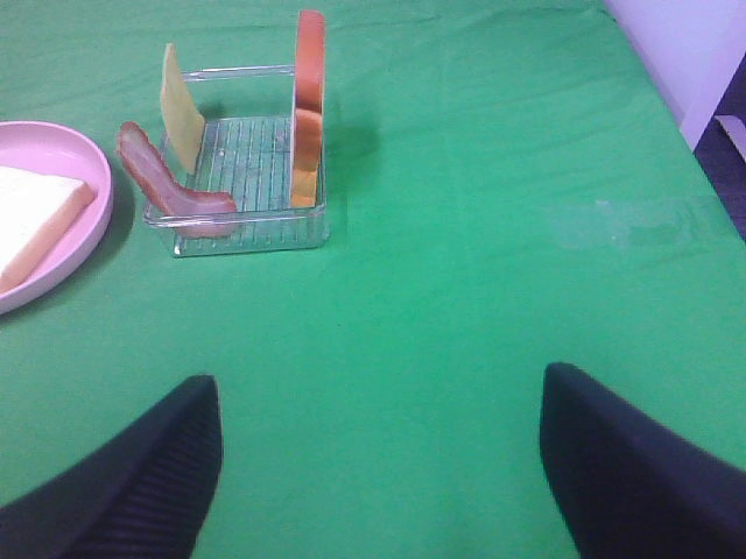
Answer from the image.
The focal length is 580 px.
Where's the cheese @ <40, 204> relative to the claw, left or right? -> left
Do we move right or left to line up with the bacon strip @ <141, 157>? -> left
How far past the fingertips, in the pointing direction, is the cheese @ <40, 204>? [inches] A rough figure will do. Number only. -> 14
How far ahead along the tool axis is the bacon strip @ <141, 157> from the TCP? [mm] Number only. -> 325
